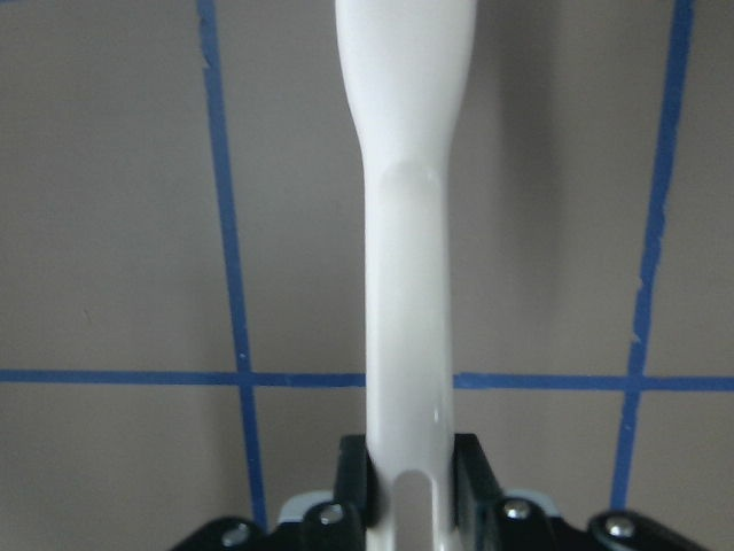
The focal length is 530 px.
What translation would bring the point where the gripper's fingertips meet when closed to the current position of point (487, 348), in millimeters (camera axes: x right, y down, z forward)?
(57, -14, 157)

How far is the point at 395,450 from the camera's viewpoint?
0.456ft

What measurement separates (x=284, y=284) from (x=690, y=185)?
9.05 inches

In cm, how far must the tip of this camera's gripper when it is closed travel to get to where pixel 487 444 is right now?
19.3

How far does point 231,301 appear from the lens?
0.327 meters

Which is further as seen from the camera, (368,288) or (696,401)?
(696,401)

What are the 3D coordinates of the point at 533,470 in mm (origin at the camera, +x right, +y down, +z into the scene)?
(102, 126, 337)

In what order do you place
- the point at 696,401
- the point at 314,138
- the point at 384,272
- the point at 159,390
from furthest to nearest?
the point at 159,390
the point at 696,401
the point at 314,138
the point at 384,272

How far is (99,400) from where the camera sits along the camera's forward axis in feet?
1.180

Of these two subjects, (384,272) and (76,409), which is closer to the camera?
(384,272)

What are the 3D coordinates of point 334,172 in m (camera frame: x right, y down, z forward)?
(-0.022, -0.055, 0.296)

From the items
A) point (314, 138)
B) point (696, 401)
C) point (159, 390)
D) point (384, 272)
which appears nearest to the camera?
point (384, 272)

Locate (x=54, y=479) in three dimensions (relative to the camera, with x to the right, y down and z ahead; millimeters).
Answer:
(-233, 151, 384)

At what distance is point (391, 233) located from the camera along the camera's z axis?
0.143 m

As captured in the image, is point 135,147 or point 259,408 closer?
point 135,147

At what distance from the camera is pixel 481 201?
291 millimetres

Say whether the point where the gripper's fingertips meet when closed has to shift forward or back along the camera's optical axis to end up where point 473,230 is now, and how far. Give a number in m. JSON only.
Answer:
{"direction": "forward", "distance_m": 0.137}

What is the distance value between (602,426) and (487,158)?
0.584 ft

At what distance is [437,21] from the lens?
14.4 cm

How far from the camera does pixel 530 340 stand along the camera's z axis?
1.023 ft

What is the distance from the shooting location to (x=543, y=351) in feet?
1.026

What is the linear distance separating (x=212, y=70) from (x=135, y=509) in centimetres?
31.0

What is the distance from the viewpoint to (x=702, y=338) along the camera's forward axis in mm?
300

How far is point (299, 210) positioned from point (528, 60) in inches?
5.71

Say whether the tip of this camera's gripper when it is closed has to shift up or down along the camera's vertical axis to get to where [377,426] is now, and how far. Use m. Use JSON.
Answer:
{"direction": "up", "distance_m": 0.019}

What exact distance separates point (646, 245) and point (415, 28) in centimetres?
20.6

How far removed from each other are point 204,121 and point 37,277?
155 millimetres
